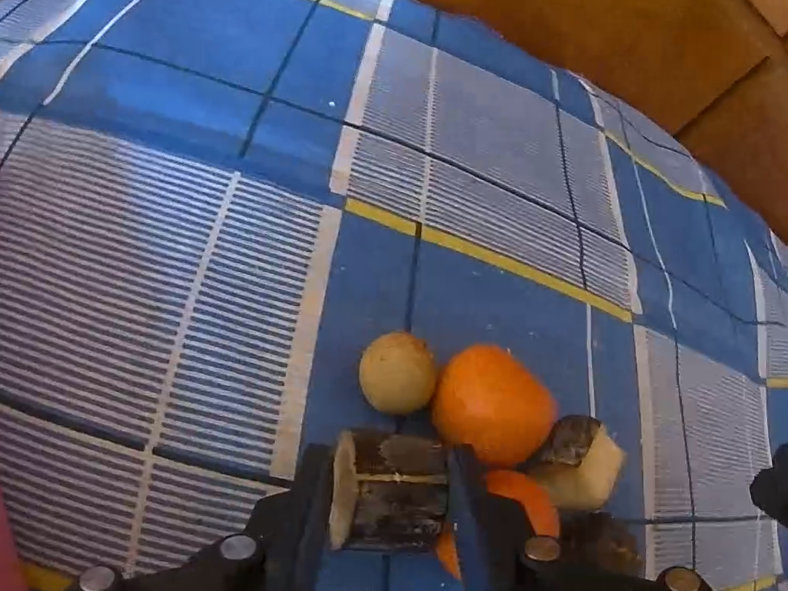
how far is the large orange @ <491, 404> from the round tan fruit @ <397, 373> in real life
3.0 centimeters
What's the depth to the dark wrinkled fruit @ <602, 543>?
14.9 centimeters
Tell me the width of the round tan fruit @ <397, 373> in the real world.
2.5 centimeters
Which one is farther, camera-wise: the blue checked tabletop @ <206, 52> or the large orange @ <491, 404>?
The blue checked tabletop
